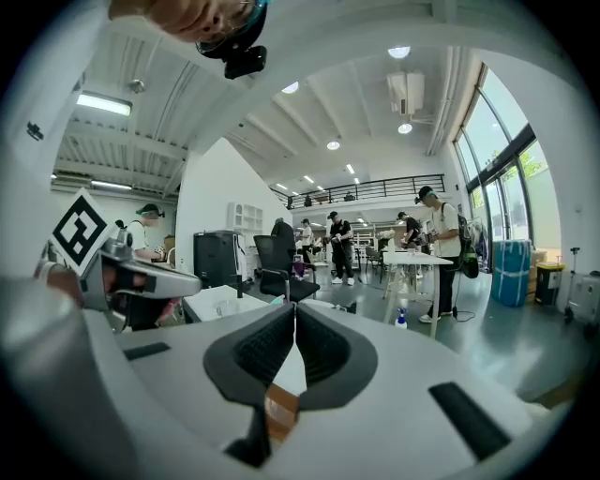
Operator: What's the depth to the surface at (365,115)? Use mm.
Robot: 4094 mm
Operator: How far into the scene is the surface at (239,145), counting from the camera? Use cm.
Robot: 584.7 cm
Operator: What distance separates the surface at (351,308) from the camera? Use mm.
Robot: 521 mm
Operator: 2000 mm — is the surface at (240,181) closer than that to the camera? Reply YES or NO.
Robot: NO
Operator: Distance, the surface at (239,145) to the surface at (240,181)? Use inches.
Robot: 158.4 in
